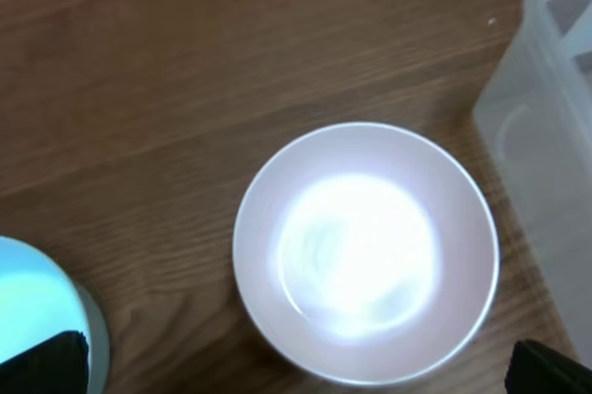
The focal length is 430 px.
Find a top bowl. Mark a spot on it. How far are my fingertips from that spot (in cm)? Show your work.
Where the fingertips would meet: at (297, 354), depth ~ 9.5 cm
Top bowl: at (366, 251), depth ~ 23.1 cm
Ahead = object depth - fingertip depth = 23.1 - 9.5 = 13.6 cm
Right of the fingertips ~ 3.6 cm
Down from the fingertips ~ -0.7 cm
Total distance = sqrt(ahead**2 + right**2 + down**2) = sqrt(13.6**2 + 3.6**2 + (-0.7)**2) = 14.1 cm
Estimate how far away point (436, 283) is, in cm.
21.7
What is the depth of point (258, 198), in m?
0.201
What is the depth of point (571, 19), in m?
0.198
